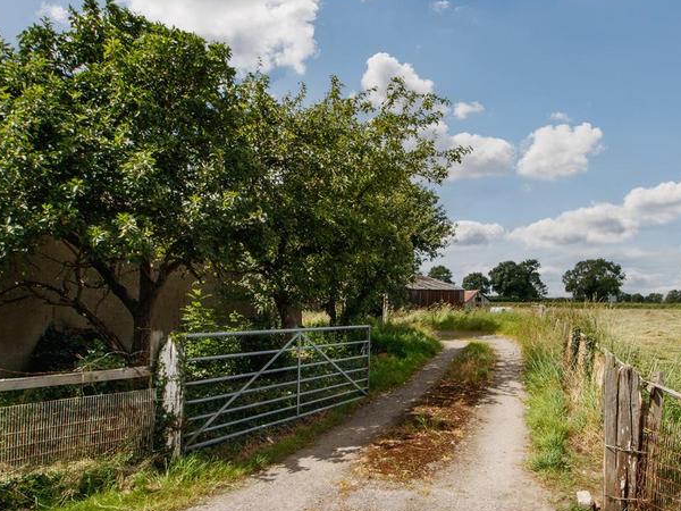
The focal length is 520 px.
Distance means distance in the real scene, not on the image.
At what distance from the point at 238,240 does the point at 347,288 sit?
5.13 m

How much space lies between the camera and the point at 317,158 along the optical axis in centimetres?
1155

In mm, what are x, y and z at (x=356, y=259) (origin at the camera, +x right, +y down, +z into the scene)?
(395, 111, 11230)

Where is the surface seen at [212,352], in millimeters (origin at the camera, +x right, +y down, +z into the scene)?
(-1834, 1447, 7841)

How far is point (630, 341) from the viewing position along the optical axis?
34.7ft

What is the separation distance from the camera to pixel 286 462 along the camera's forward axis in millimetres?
6805

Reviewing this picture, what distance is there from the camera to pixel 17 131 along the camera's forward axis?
7.87 m

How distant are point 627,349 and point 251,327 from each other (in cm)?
771

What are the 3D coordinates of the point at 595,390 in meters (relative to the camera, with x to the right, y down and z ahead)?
(4.11, 2.16, 7.82)

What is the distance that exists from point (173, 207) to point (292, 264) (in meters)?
3.20

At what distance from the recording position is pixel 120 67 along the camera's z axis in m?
9.07

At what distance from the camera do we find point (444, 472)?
6.40m

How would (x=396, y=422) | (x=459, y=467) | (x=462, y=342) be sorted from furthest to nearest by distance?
(x=462, y=342), (x=396, y=422), (x=459, y=467)

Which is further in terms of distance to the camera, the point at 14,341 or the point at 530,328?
the point at 530,328

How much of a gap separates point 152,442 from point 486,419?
5667 millimetres

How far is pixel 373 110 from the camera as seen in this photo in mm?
15362

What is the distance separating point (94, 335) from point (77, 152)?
6.37 m

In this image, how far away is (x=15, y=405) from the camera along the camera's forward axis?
5508 millimetres

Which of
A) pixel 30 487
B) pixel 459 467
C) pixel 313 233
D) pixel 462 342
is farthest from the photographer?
pixel 462 342

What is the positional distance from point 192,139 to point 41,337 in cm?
645

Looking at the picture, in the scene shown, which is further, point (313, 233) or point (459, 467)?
point (313, 233)

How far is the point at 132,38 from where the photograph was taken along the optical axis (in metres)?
10.1

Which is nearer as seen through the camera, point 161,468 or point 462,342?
point 161,468
